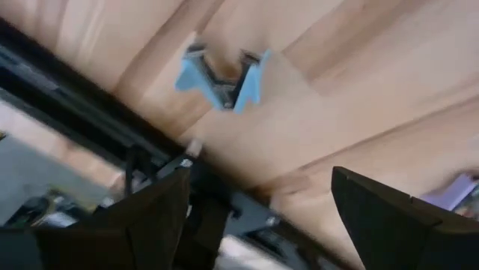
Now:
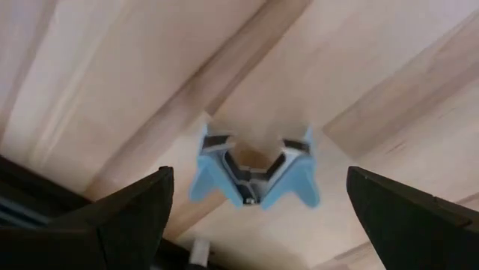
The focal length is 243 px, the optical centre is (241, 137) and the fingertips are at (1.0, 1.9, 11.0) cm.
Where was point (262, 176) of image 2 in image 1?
[232, 82]
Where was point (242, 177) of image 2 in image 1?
[218, 82]
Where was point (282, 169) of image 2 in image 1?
[243, 76]
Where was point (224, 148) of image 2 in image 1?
[201, 52]
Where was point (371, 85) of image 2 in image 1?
[319, 15]
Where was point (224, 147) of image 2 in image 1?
[200, 52]
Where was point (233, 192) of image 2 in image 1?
[211, 94]
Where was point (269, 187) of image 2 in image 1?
[237, 92]
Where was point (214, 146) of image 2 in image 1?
[194, 52]
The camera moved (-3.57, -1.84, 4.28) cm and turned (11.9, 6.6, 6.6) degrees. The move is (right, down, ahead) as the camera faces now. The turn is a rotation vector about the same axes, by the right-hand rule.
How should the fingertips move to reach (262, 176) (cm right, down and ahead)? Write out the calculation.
In image 1: (232, 82)
Lens distortion: small
Corrected for the turn = (232, 82) rotated by (-11.9, -6.6, -6.6) degrees = (201, 136)
Disparity in x = 201 − 262 = -61 px
Pixels from centre = 201 − 241 = -40 px
Depth = (focal length × move right − pixels from centre × move ahead) / disparity = (243 × (-3.57) − (-40) × 4.28) / (-61) = (-867.51 − (-171.2)) / (-61) = -696.31 / (-61) = 11.4 cm
Right of the camera = (x − centre x) × depth / focal length = (262 − 241) × 11.4 / 243 = 1.0 cm
Down from the camera = (y − centre y) × depth / focal length = (176 − 137) × 11.4 / 243 = 1.8 cm
Offset = (right, down, depth) − fingertips = (1.0, 1.8, 11.4) − (1.0, 1.9, 11.0) = (0.0, -0.1, 0.4) cm
Is that point where the fingertips would close? yes
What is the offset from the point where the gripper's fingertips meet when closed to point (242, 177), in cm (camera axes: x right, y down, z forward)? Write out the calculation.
In image 1: (218, 82)
Lens distortion: small
Corrected for the turn = (218, 82) rotated by (-11.9, -6.6, -6.6) degrees = (187, 137)
Disparity in x = 187 − 242 = -55 px
Pixels from centre = 187 − 241 = -54 px
Depth = (focal length × move right − pixels from centre × move ahead) / disparity = (243 × (-3.57) − (-54) × 4.28) / (-55) = (-867.51 − (-231.12)) / (-55) = -636.39 / (-55) = 11.6 cm
Right of the camera = (x − centre x) × depth / focal length = (242 − 241) × 11.6 / 243 = 0.0 cm
Down from the camera = (y − centre y) × depth / focal length = (177 − 137) × 11.6 / 243 = 1.9 cm
Offset = (right, down, depth) − fingertips = (0.0, 1.9, 11.6) − (1.0, 1.9, 11.0) = (-1.0, 0.0, 0.6) cm
Is that point where the fingertips would close? maybe
